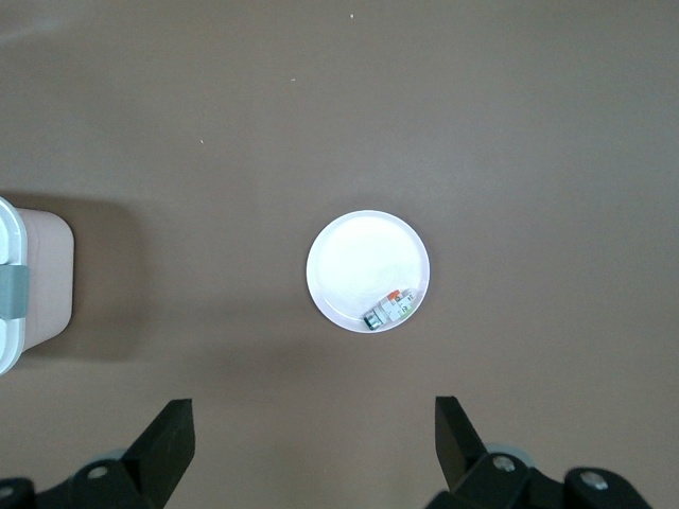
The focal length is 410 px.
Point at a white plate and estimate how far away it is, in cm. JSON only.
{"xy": [366, 255], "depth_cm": 62.8}
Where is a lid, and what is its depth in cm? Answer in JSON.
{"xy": [13, 230], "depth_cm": 48.7}
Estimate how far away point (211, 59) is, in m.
0.620
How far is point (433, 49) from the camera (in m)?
0.611
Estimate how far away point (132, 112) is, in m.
0.628
